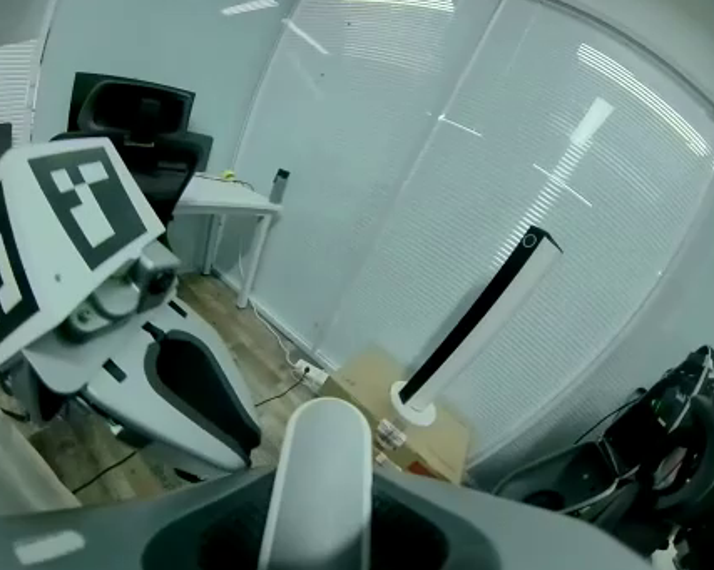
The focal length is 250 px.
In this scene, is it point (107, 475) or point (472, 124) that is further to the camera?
point (472, 124)

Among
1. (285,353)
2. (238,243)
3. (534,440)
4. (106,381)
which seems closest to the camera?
(106,381)

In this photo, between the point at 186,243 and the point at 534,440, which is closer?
the point at 534,440

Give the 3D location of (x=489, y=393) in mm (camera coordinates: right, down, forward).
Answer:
(659, 498, 1101)

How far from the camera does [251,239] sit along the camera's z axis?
1658mm

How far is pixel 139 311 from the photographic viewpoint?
0.368 feet

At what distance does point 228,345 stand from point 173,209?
2.693ft

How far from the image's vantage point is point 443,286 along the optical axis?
3.828ft

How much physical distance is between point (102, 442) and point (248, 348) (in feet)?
3.004

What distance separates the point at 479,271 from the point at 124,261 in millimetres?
1189

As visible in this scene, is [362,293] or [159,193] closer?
[159,193]

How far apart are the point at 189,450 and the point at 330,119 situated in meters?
1.540

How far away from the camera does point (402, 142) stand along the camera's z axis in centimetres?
115.7

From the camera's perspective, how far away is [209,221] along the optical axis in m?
1.725

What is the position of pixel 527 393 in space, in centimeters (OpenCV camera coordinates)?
(82.0, 46.7, 101.9)

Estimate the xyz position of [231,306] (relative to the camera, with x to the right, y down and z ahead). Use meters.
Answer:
(-0.881, 0.129, 1.655)

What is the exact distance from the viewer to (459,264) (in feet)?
3.694

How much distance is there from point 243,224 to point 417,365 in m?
1.446

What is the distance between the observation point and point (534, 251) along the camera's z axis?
29.26 inches

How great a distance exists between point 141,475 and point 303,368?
0.999 m

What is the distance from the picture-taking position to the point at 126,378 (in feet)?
0.281

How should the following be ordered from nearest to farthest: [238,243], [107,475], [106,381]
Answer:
[106,381], [107,475], [238,243]

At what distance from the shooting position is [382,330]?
4.359 feet
